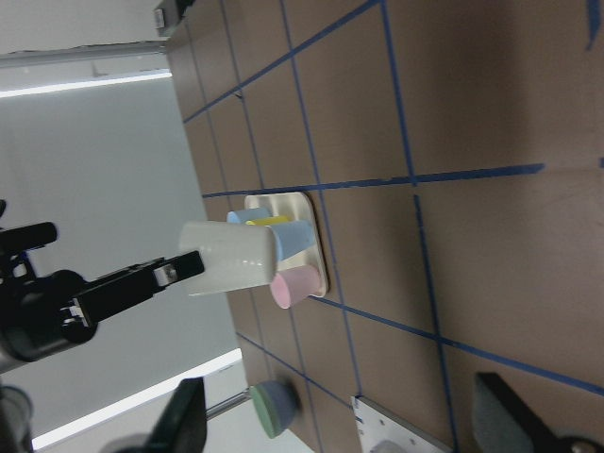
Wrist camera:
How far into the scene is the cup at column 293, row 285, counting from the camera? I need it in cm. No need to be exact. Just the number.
85
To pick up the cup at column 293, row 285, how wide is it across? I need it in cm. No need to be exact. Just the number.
7
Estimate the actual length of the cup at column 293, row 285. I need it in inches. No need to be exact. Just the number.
4
